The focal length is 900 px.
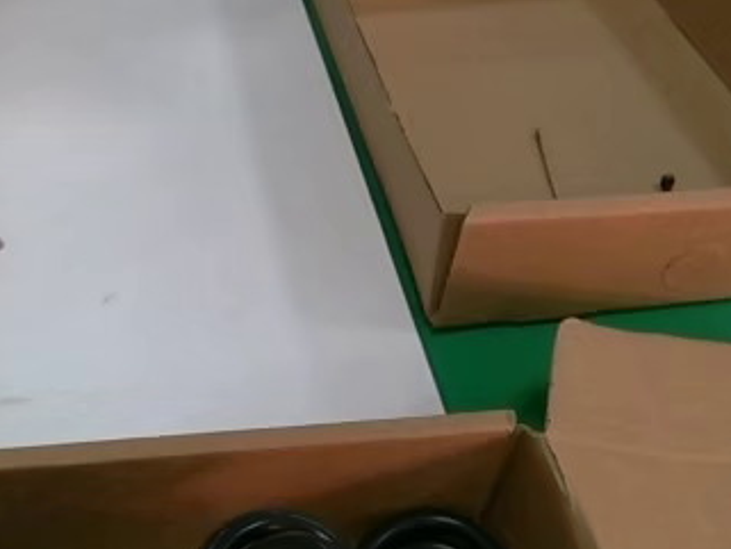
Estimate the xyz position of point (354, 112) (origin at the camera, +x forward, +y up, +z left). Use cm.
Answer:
(40.7, 7.1, 0.6)

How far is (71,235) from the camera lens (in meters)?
0.335

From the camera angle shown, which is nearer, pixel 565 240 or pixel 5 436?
pixel 5 436

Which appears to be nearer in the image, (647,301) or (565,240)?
(565,240)

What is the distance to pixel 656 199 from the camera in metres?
0.303

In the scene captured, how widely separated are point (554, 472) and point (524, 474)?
0.041 ft

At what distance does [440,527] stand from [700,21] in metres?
0.335

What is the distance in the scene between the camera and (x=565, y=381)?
0.878 feet

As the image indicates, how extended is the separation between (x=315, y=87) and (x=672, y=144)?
0.157 metres

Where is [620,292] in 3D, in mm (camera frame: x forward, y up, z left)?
(329, -7, -88)

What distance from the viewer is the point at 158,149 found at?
0.377m

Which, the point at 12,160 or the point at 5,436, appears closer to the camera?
the point at 5,436

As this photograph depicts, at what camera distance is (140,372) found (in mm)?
295

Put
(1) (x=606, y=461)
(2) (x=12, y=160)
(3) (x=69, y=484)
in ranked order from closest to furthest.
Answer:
(3) (x=69, y=484)
(1) (x=606, y=461)
(2) (x=12, y=160)

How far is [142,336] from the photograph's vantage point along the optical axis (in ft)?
1.005

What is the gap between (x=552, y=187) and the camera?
1.261ft

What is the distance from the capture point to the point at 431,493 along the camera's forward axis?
24.6 centimetres

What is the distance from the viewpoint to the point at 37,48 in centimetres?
41.8

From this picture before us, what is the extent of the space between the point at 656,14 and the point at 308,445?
0.350 metres

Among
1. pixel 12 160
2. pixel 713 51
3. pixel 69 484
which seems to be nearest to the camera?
pixel 69 484

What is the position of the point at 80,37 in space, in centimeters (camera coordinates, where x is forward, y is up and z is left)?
(42.9, 11.5, 13.8)

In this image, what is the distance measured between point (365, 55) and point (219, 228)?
8.9cm

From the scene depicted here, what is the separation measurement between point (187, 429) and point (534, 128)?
0.215 m
